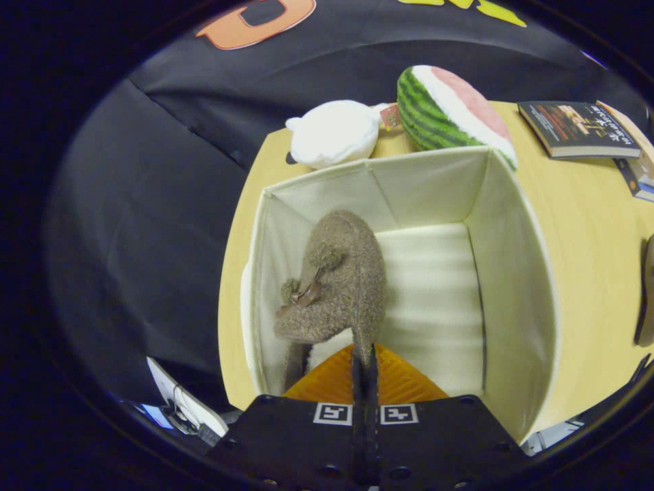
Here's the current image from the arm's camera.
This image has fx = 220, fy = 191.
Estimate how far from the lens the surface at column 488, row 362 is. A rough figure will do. 0.17 m
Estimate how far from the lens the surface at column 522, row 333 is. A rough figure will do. 0.10 m
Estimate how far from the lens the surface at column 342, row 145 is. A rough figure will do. 0.29 m
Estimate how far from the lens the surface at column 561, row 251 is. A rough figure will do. 0.17 m
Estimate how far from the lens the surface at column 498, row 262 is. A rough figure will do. 0.15 m
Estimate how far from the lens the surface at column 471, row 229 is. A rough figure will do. 0.22 m
